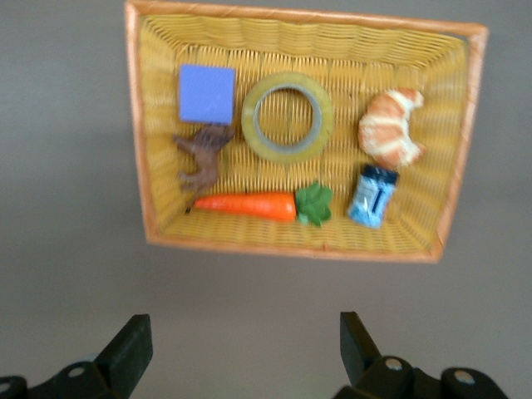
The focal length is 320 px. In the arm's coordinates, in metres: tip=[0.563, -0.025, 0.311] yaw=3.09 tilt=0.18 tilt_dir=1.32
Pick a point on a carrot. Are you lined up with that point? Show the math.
Carrot: pixel (268, 205)
Where the gripper would land: (265, 180)
Offset right in the image: about 0.004 m
Offset up in the image: about -0.029 m
Image right, in the arm's axes = (cos(yaw), sin(yaw)) = (cos(3.09), sin(3.09)) = (-0.999, 0.052)
Image up, in the arm's axes = (-sin(yaw), cos(yaw)) = (-0.052, -0.999)
Move = offset right * image right + offset up * image up = 0.004 * (-0.999, 0.052) + (-0.029) * (-0.052, -0.999) = (-0.002, 0.029) m
New position = tip + move = (0.563, -0.025) + (-0.002, 0.029) = (0.561, 0.004) m
Length of the move = sqrt((-0.002)^2 + 0.029^2) = 0.029 m
Lined up (within 0.02 m)? 0.029 >= 0.02, so no
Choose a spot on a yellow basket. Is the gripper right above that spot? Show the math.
Yellow basket: pixel (361, 56)
Where the gripper would land: (265, 180)
Offset right in the image: about 0.120 m
Offset up in the image: about 0.160 m
Image right, in the arm's axes = (cos(yaw), sin(yaw)) = (cos(3.09), sin(3.09)) = (-0.999, 0.052)
Image up, in the arm's axes = (-sin(yaw), cos(yaw)) = (-0.052, -0.999)
Move = offset right * image right + offset up * image up = 0.120 * (-0.999, 0.052) + 0.160 * (-0.052, -0.999) = (-0.128, -0.154) m
New position = tip + move = (0.563, -0.025) + (-0.128, -0.154) = (0.435, -0.179) m
Length of the move = sqrt((-0.128)^2 + (-0.154)^2) = 0.200 m
Lined up (within 0.02 m)? 0.200 >= 0.02, so no
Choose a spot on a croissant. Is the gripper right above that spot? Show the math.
Croissant: pixel (385, 140)
Where the gripper would land: (265, 180)
Offset right in the image: about 0.149 m
Offset up in the image: about 0.060 m
Image right, in the arm's axes = (cos(yaw), sin(yaw)) = (cos(3.09), sin(3.09)) = (-0.999, 0.052)
Image up, in the arm's axes = (-sin(yaw), cos(yaw)) = (-0.052, -0.999)
Move = offset right * image right + offset up * image up = 0.149 * (-0.999, 0.052) + 0.060 * (-0.052, -0.999) = (-0.152, -0.052) m
New position = tip + move = (0.563, -0.025) + (-0.152, -0.052) = (0.411, -0.077) m
Length of the move = sqrt((-0.152)^2 + (-0.052)^2) = 0.161 m
Lined up (within 0.02 m)? 0.161 >= 0.02, so no
